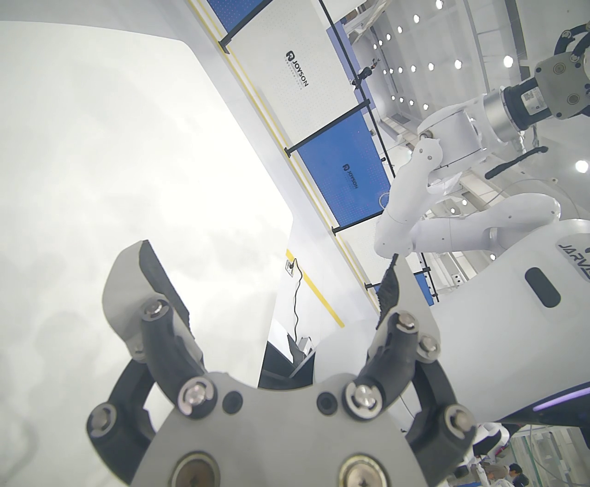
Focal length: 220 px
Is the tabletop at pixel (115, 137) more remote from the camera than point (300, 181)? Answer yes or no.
No.

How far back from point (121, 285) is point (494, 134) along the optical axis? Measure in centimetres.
Point (494, 134) is farther by 18.9 centimetres.

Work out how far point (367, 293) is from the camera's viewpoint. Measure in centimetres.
Roughly 416.3 centimetres.

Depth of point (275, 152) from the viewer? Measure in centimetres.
The depth is 277.7 centimetres.

